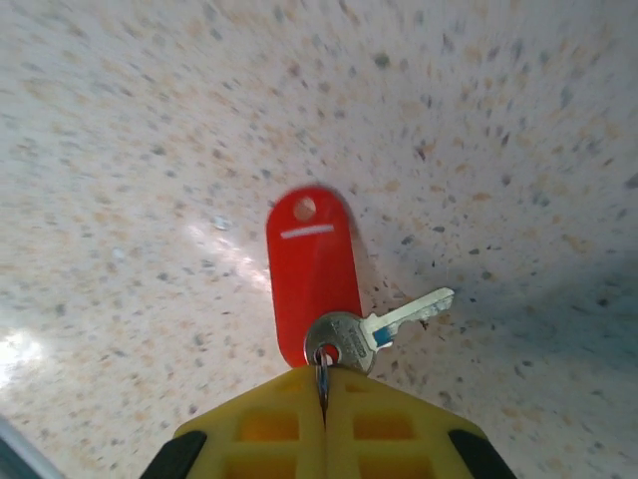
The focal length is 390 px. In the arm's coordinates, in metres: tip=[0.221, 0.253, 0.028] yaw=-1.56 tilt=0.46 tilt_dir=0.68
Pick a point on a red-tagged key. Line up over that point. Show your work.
Red-tagged key: at (384, 321)
Where the gripper would land: (343, 360)
Error right in the image: about 0.011 m
Error up in the image: about 0.014 m
Image right, in the arm's axes = (cos(yaw), sin(yaw)) = (cos(-1.56), sin(-1.56)) = (0.011, -1.000)
Image up, in the arm's axes = (-sin(yaw), cos(yaw)) = (1.000, 0.011)
Move = error right * image right + error up * image up = 0.011 * (0.011, -1.000) + 0.014 * (1.000, 0.011) = (0.014, -0.011) m
Target = tip + move = (0.221, 0.253) + (0.014, -0.011) = (0.235, 0.242) m
Length of the move = sqrt(0.014^2 + (-0.011)^2) = 0.018 m
Lined up before moving (within 0.02 m)? 0.018 < 0.02, so yes
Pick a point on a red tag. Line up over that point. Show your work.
Red tag: at (310, 261)
Where the gripper would land: (343, 360)
Error right in the image: about -0.008 m
Error up in the image: about 0.029 m
Image right, in the arm's axes = (cos(yaw), sin(yaw)) = (cos(-1.56), sin(-1.56)) = (0.011, -1.000)
Image up, in the arm's axes = (-sin(yaw), cos(yaw)) = (1.000, 0.011)
Move = error right * image right + error up * image up = -0.008 * (0.011, -1.000) + 0.029 * (1.000, 0.011) = (0.029, 0.008) m
Target = tip + move = (0.221, 0.253) + (0.029, 0.008) = (0.250, 0.261) m
Length of the move = sqrt(0.029^2 + 0.008^2) = 0.030 m
Lined up before moving (within 0.02 m)? 0.030 >= 0.02, so no
